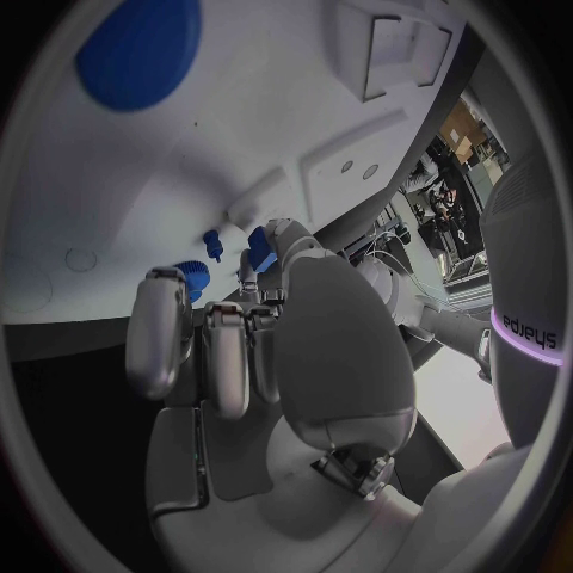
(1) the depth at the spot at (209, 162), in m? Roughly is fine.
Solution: 0.07 meters.
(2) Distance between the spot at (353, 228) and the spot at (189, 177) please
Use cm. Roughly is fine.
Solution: 43 centimeters.
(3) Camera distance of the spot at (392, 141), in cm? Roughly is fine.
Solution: 12 centimeters.
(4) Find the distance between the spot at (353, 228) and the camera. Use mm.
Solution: 412 millimeters.
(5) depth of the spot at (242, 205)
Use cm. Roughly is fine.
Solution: 11 centimeters.
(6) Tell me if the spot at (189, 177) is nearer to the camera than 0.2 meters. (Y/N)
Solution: Y.
